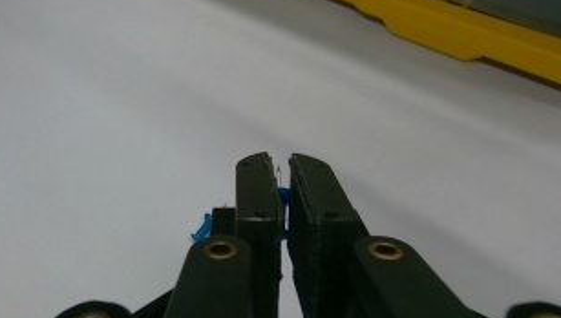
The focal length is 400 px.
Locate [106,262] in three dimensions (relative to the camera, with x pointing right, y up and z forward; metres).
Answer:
(-0.077, -0.046, 0.170)

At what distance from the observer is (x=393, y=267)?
0.067 meters

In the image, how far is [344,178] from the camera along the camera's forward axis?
20.0 centimetres

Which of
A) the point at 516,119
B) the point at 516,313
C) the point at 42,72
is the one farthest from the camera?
the point at 42,72

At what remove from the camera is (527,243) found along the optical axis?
0.593ft

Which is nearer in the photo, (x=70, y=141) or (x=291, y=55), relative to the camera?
(x=70, y=141)

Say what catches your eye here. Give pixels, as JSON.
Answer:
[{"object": "small blue fuse", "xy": [282, 201]}]

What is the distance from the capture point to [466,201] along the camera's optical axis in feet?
0.633

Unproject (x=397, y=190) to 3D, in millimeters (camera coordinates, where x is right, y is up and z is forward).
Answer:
(56, -15, 196)

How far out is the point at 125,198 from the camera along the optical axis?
0.190m

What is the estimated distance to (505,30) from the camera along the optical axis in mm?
232

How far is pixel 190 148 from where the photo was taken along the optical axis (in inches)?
8.23

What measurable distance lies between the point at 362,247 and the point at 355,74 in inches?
7.43

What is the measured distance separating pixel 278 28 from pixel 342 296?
228mm

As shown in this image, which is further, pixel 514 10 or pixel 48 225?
pixel 514 10

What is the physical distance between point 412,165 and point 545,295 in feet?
0.247

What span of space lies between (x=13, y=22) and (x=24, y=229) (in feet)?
0.607

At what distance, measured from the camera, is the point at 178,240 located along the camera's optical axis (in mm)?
177
